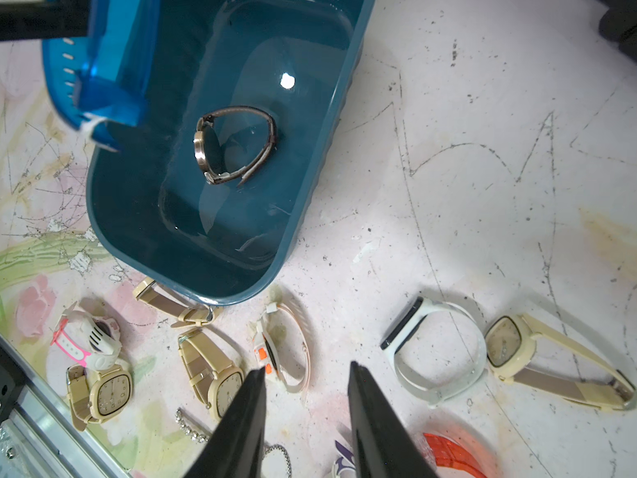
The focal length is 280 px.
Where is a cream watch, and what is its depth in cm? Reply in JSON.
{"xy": [99, 390], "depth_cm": 24.4}
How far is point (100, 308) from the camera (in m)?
0.283
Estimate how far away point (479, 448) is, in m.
0.197
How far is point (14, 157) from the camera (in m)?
0.318
